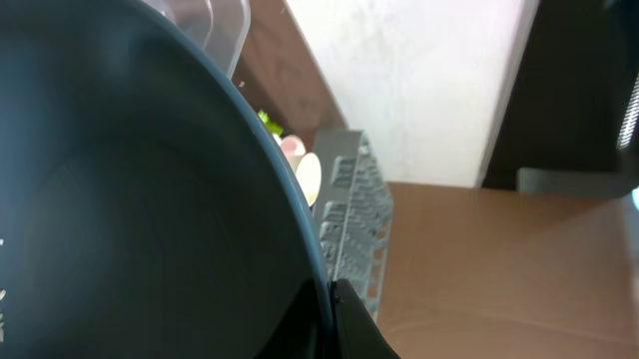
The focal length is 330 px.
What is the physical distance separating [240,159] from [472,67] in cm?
61.2

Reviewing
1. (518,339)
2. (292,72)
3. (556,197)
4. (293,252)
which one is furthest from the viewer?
(556,197)

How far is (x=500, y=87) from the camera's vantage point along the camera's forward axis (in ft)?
2.085

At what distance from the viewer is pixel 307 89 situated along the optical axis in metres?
0.638

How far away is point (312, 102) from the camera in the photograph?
66.3cm

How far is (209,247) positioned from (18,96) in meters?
0.088

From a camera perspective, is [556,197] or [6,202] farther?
[556,197]

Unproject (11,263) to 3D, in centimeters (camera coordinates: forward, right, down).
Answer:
(13.6, -13.2, 3.5)

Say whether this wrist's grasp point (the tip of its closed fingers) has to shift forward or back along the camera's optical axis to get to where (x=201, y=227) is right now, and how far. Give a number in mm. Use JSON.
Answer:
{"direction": "forward", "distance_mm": 27}

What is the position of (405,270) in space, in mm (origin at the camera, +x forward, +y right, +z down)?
(1047, 268, 292)

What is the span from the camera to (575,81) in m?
0.613

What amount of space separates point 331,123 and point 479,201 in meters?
0.619

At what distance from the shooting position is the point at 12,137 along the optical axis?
0.405 feet

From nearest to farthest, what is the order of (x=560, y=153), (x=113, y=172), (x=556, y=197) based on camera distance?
(x=113, y=172)
(x=560, y=153)
(x=556, y=197)

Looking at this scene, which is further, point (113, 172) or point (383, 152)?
point (383, 152)

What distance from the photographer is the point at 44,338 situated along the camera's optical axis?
0.137 m

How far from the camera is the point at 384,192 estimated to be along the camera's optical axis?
95.6 cm

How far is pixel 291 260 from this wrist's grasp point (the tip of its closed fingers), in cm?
1.8

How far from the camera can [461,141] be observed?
0.850 metres

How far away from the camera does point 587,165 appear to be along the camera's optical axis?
0.888 metres

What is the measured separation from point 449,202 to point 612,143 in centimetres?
45.4

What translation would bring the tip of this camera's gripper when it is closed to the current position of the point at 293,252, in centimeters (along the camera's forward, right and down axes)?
(1.2, -0.9, -1.0)

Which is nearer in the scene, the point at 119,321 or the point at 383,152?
the point at 119,321

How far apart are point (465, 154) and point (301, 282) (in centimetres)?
91.4

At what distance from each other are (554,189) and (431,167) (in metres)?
0.418

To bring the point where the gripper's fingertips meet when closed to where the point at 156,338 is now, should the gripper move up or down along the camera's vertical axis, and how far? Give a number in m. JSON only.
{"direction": "down", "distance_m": 0.030}

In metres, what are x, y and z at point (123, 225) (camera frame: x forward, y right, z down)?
(0.130, -0.081, 0.018)
